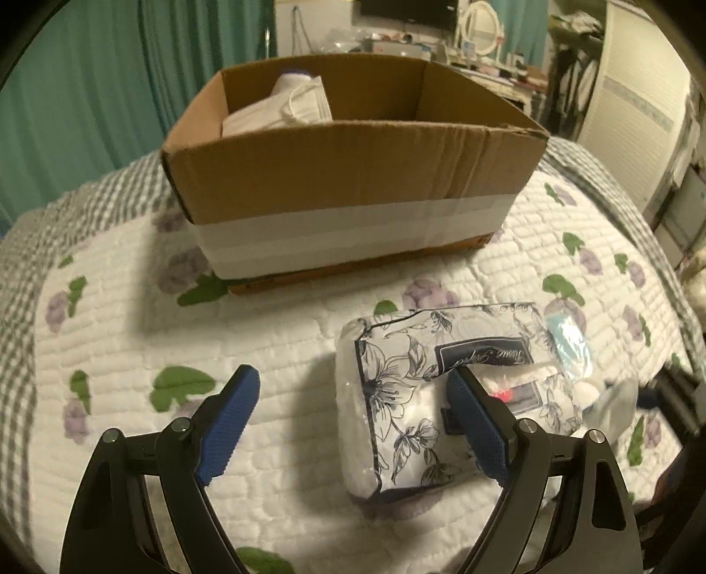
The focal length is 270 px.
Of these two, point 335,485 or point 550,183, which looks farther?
point 550,183

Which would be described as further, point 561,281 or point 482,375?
point 561,281

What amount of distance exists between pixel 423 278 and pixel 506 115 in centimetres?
14.5

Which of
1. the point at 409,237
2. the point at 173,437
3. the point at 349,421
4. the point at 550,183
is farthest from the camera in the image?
the point at 550,183

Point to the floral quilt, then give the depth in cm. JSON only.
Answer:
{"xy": [132, 353], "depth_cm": 14.5}

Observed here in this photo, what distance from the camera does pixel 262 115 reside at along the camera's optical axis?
153mm

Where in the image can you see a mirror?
(477,26)

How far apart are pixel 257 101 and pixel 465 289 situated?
10.00 inches

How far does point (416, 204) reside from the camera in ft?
0.444

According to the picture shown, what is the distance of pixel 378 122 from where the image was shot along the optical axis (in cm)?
9.2

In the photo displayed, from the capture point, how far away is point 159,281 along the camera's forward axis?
177 millimetres

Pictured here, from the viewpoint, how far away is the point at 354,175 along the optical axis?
11.0 cm

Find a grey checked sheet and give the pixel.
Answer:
[26, 247]

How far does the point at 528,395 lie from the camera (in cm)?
8.7

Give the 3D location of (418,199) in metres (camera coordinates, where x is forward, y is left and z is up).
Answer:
(0.132, -0.035, 0.051)

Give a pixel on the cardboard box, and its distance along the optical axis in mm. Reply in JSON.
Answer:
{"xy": [353, 176], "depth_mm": 111}

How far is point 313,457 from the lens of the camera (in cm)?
12.7

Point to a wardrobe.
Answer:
(636, 102)

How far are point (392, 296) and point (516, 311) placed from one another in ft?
0.271

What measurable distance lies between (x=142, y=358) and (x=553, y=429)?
238 mm

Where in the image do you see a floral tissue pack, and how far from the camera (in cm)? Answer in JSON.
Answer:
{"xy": [423, 397], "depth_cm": 9.1}

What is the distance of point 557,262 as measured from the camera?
206mm

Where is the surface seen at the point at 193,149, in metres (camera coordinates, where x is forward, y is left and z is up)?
(0.080, 0.060, 0.056)
